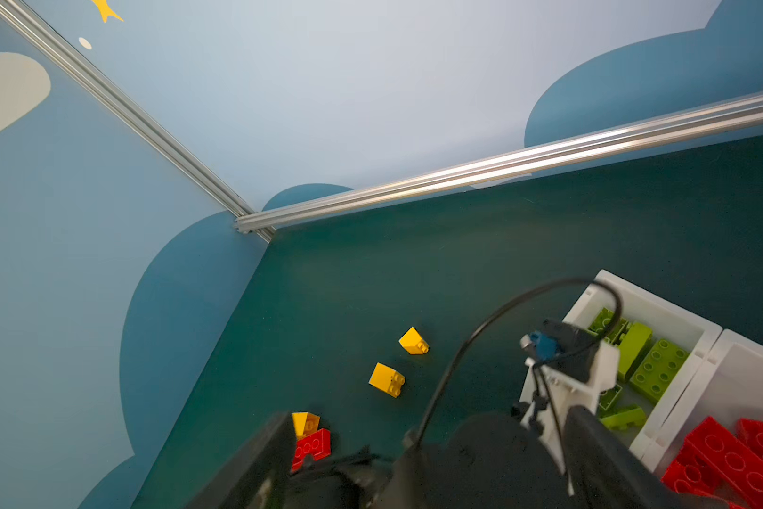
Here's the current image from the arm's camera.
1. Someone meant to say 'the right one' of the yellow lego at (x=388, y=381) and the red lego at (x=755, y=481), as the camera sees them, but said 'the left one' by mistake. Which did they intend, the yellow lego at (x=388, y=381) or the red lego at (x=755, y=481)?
The red lego
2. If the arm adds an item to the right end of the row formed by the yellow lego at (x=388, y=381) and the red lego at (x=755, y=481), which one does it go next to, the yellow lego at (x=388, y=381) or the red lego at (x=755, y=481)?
The red lego
